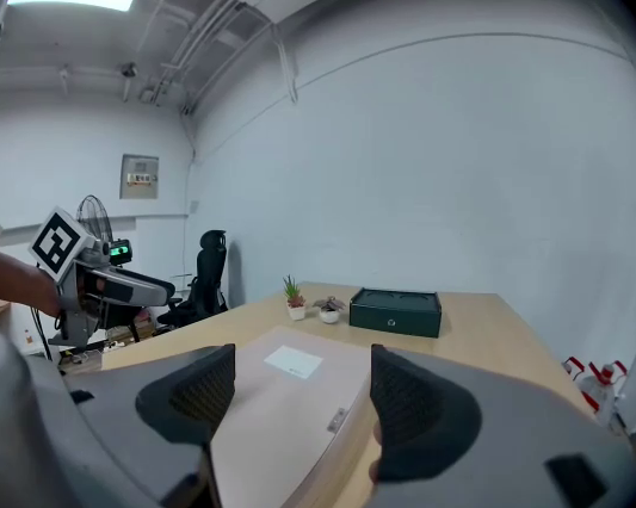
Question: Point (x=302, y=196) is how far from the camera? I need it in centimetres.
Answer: Around 113.0 centimetres

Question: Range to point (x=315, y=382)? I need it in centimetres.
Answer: Around 22.8 centimetres

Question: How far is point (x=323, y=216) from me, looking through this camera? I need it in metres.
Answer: Around 1.067 metres

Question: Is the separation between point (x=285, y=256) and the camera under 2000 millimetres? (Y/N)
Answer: Y

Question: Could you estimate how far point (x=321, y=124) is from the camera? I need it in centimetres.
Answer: Around 99.9 centimetres

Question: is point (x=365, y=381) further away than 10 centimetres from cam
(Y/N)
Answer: Y

